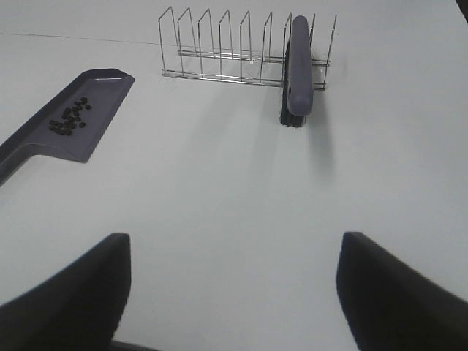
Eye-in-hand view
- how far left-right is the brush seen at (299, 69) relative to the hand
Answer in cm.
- right: 8.5 cm
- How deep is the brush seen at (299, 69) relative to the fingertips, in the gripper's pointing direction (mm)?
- 346 mm
